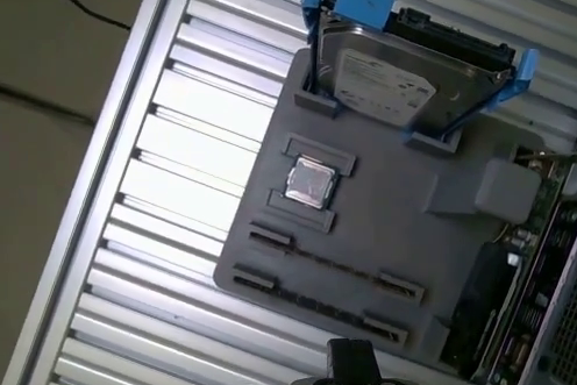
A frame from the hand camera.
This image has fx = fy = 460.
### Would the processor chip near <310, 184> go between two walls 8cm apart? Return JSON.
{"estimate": true}

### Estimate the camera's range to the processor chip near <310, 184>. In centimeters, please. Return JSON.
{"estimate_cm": 35.9}

